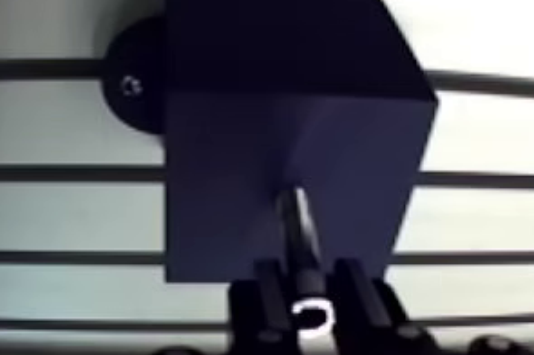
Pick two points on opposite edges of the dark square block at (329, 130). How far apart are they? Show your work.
Actual size ≈ 7.5 cm
Edge pixels: (162, 130), (431, 130)
Size in pixels = 431 - 162 = 269 px
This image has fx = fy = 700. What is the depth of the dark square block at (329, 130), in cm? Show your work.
Distance from the camera = focal length * actual size / size in pixels = 700 * 7.5 / 269 = 19.5 cm
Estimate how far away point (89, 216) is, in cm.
30.2
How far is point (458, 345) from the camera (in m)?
0.37
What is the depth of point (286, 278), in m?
0.17
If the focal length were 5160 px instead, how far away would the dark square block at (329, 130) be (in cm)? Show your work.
Distance from the camera = focal length * actual size / size in pixels = 5160 * 7.5 / 269 = 143.9 cm
